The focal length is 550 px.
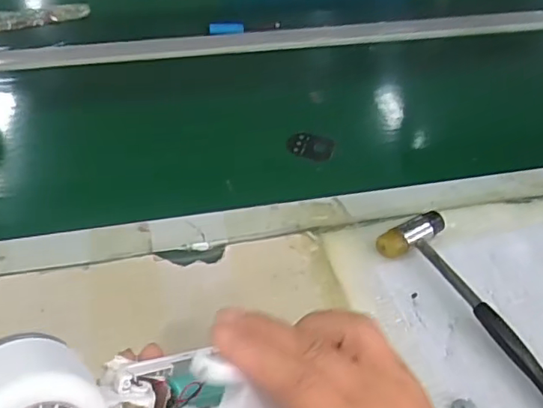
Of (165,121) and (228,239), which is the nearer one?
(228,239)

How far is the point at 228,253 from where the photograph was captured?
0.489 metres

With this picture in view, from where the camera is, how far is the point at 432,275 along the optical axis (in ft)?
1.530

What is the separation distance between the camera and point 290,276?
474mm

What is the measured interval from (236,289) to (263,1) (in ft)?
2.229

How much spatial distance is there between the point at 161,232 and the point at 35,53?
0.445 meters

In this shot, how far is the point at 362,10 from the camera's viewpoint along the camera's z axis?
41.02 inches

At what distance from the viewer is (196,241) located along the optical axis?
1.638 feet

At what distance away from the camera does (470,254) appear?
1.607ft

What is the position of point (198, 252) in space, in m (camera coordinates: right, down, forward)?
(-0.066, 0.043, 0.491)

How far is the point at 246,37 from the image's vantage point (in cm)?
77.4

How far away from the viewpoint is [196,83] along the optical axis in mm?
808

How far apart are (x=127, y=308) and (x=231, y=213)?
0.136 metres

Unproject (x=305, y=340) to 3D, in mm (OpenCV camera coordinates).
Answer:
(16, 63, 255)

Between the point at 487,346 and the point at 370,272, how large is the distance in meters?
0.108

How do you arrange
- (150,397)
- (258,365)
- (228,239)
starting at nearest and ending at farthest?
(258,365) < (150,397) < (228,239)

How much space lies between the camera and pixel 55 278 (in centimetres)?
46.4

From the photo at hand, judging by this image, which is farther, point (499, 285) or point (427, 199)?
point (427, 199)

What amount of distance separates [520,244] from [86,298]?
381mm

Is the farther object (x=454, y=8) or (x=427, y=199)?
(x=454, y=8)

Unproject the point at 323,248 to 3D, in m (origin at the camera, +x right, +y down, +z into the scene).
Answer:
(0.047, 0.040, 0.494)

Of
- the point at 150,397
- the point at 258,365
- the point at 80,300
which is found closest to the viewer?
the point at 258,365

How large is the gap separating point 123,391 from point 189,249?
24.2 centimetres
